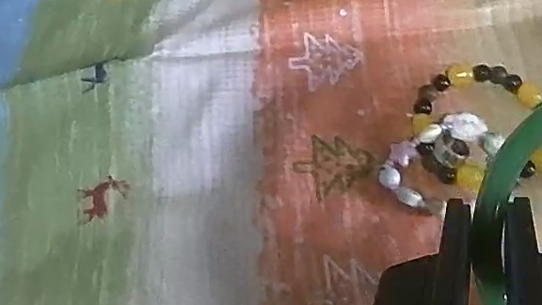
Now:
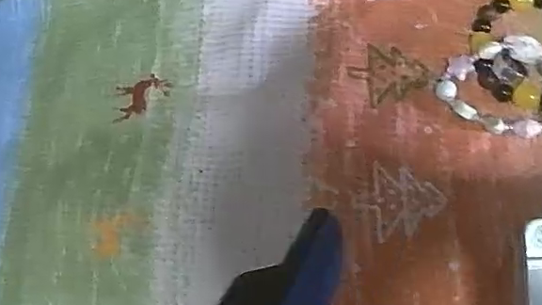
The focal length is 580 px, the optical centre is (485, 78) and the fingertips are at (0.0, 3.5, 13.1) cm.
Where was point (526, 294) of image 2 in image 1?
out of view
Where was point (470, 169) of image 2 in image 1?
[418, 257]
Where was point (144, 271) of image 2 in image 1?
out of view
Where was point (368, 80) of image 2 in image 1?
[313, 174]
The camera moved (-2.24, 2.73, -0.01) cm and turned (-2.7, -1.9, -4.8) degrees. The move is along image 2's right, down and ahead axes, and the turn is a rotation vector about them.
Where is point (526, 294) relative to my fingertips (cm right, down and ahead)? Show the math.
Match in image 1: out of view, so can't triangulate
Depth by eye ~ 18.4 cm
Right of the camera ~ 1.4 cm
Down from the camera ~ 7.2 cm
From the fingertips = (right, down, depth) - fingertips = (1.4, 7.2, 18.4) - (0.0, 3.5, 13.1) = (1.4, 3.7, 5.3) cm
Is that point where the fingertips would close? no
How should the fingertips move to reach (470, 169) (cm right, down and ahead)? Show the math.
Match in image 1: (418, 257)
Lens distortion: too large to triangulate
Depth by eye ~ 27.2 cm
Right of the camera = (x - centre x) * depth / focal length = (470 - 485) * 27.2 / 580 = -0.7 cm
Down from the camera = (y - centre y) * depth / focal length = (169 - 78) * 27.2 / 580 = 4.3 cm
From the fingertips = (right, down, depth) - fingertips = (-0.7, 4.3, 27.2) - (0.0, 3.5, 13.1) = (-0.7, 0.8, 14.1) cm
Is that point where the fingertips would close? no
